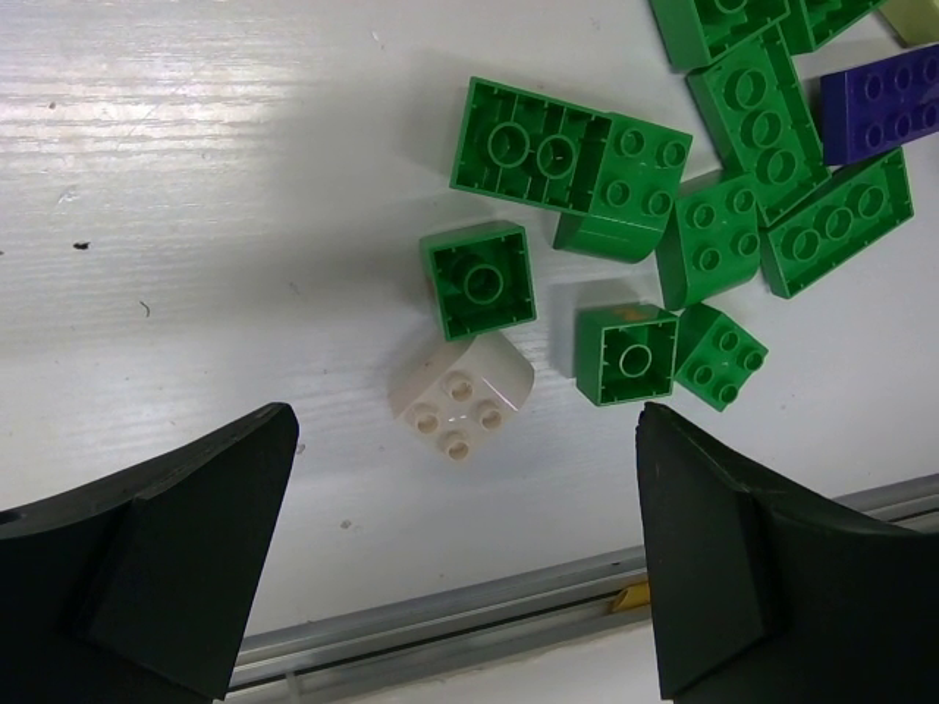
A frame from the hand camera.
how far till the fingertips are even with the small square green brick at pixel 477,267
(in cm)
roughly 5.5 cm
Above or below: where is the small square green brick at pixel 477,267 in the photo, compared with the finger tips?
above
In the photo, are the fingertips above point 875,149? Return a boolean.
false
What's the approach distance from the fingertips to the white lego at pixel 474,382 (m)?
roughly 0.037 m
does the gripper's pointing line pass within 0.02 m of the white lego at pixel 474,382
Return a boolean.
false
